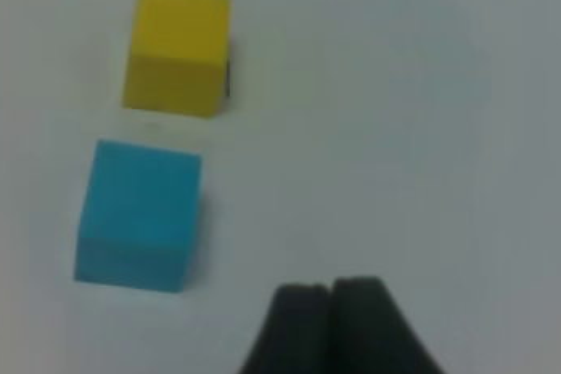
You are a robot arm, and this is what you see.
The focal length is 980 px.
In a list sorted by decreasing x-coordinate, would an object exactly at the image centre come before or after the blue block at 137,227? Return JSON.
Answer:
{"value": "before"}
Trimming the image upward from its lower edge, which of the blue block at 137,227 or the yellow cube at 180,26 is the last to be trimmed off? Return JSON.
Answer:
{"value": "the yellow cube"}
